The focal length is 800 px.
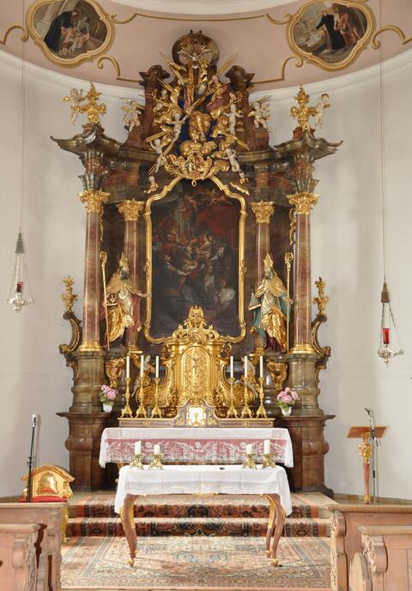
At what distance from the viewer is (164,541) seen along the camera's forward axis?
31.3 feet

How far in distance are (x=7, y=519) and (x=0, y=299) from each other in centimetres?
661

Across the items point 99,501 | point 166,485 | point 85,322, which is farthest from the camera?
point 85,322

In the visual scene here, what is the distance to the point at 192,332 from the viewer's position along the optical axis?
12.9 m

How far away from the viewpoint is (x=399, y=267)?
1290 centimetres

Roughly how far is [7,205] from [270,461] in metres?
6.51

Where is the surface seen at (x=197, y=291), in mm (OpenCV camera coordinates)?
(-139, -73, 13562)

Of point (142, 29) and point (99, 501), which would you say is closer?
point (99, 501)

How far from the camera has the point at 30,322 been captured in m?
12.9

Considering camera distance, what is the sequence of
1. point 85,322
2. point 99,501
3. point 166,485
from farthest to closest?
point 85,322 > point 99,501 > point 166,485

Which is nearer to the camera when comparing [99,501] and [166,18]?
[99,501]

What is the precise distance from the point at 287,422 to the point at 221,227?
3.55 metres

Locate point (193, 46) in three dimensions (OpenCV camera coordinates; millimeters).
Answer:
(-214, -4285, 13734)

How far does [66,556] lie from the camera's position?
28.5ft

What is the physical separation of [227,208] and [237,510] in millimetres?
5515

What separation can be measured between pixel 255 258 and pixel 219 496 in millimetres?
4258

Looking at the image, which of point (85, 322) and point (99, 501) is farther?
point (85, 322)

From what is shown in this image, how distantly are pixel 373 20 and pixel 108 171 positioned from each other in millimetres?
5019

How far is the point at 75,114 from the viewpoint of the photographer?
43.7ft

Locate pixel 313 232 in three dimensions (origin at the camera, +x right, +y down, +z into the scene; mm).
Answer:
(1889, -1114, 13992)

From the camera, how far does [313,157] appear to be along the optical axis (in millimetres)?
13312

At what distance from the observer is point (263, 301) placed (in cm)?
1310

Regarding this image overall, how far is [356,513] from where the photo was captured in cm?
648
